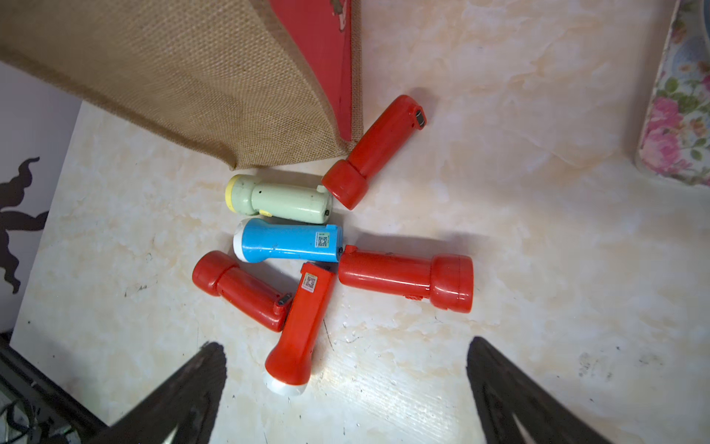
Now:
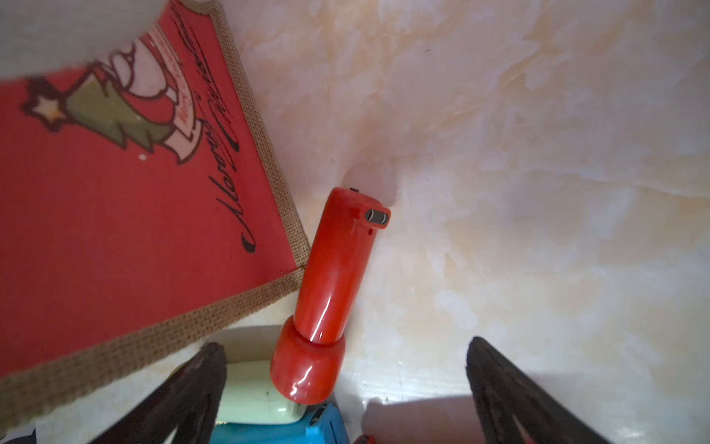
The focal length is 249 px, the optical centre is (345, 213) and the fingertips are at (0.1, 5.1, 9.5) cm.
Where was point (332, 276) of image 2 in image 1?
[384, 137]
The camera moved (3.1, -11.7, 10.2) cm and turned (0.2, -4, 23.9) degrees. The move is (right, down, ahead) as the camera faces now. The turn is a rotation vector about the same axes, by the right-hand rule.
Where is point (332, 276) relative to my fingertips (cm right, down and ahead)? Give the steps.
Same point in image 1: (384, 137)
Lens distortion: small, but non-square pixels can throw off triangulation
Depth ≈ 14.9 cm
Right of the camera ≈ -0.8 cm
Down from the camera ≈ 3.5 cm
From the fingertips = (right, down, depth) − fingertips = (-0.8, 3.5, 14.9) − (0.1, 5.1, 9.5) = (-0.9, -1.6, 5.4) cm
Would the fingertips close on that exact spot? no
